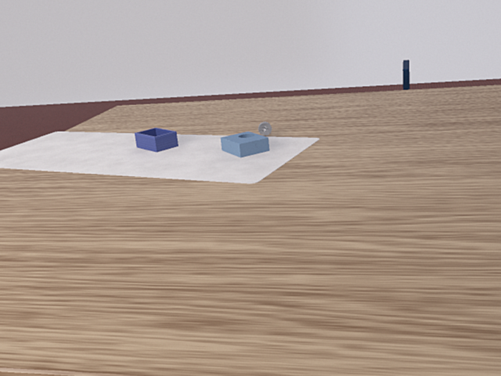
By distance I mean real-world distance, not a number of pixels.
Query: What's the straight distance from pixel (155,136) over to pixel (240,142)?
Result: 6.5 in.
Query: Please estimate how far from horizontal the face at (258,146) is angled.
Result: 90°.
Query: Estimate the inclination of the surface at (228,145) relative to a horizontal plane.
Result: 89°.
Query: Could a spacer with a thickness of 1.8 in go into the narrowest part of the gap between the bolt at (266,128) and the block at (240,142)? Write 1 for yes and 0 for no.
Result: 0
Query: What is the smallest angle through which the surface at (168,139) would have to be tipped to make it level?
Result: 90°.
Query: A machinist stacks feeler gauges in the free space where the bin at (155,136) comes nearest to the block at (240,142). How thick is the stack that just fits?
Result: 3.8 in.
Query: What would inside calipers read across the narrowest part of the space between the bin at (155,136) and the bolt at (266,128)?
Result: 5.5 in.
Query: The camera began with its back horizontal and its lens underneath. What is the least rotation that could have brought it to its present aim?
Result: 72°.
